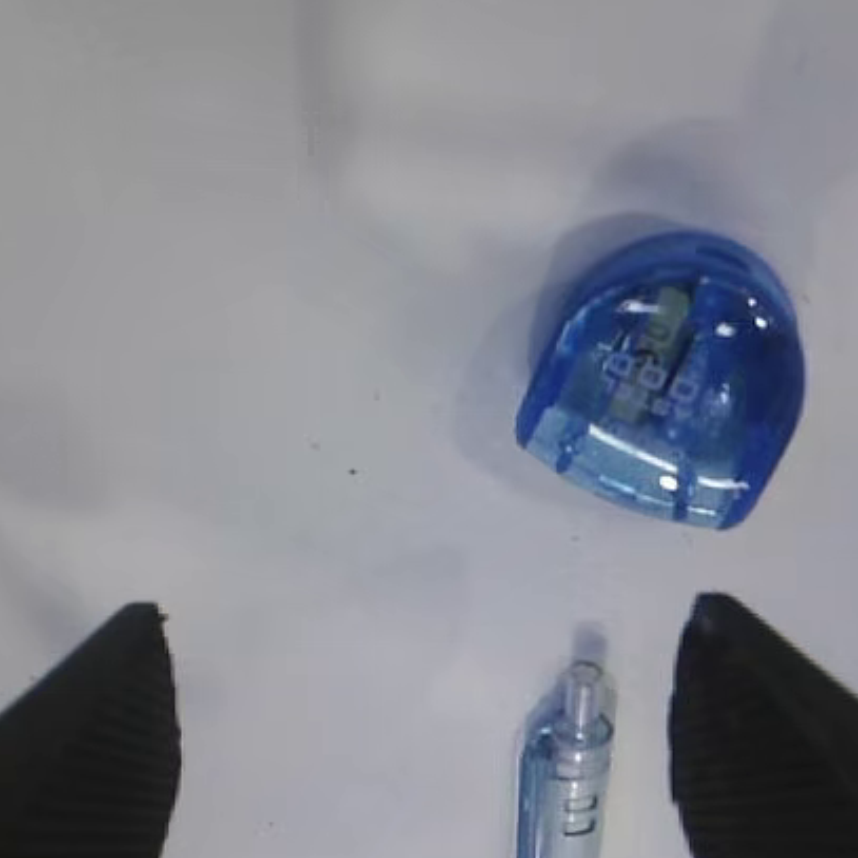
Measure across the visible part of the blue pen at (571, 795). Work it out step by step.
Real size: about 1.7 cm
Edges: (518, 790), (604, 799)
Size in the image = sqrt((604 - 518)^2 + (799 - 790)^2) = 86 px
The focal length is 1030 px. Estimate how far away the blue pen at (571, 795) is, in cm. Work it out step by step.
Distance from the camera = focal length * real size / size in the image = 1030 * 1.7 / 86 = 20.4 cm
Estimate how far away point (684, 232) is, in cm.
15.1
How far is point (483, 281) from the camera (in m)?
0.16
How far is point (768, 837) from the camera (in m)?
0.09
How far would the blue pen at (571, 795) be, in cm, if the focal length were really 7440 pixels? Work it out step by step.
Distance from the camera = focal length * real size / size in the image = 7440 * 1.7 / 86 = 147.1 cm
